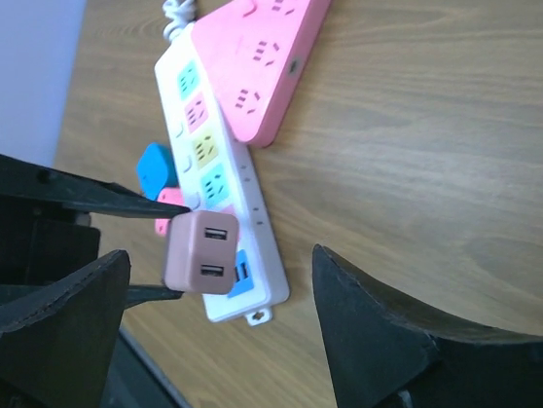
### Sweeping upward from the bottom border of the picture, would the pink plug located at (202, 237) be reached after the blue plug located at (157, 173)?
no

### Moving straight at a fixed speed, which of the pink plug located at (202, 237) or the blue plug located at (157, 173) would take the camera fewer seconds to touch?
the pink plug

### Turn this picture through a half turn: is the blue plug located at (157, 173) then on the right or left of it?
right

